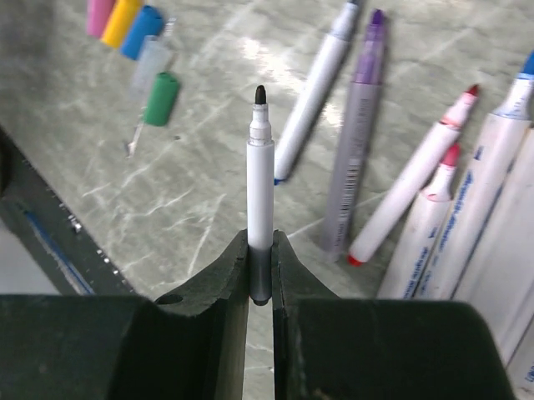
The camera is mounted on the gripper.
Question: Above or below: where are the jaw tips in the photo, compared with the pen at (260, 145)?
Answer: Below

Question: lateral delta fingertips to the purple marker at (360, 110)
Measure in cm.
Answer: Right by 3.9 centimeters

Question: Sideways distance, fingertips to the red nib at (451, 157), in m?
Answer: Right by 0.070 meters

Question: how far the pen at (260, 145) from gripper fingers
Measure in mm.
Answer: 59 millimeters

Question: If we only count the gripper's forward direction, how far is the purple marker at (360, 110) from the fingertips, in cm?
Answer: 2.7 centimeters

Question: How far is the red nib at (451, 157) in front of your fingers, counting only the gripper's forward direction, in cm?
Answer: 0.5 centimeters

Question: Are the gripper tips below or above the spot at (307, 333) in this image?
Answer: Above

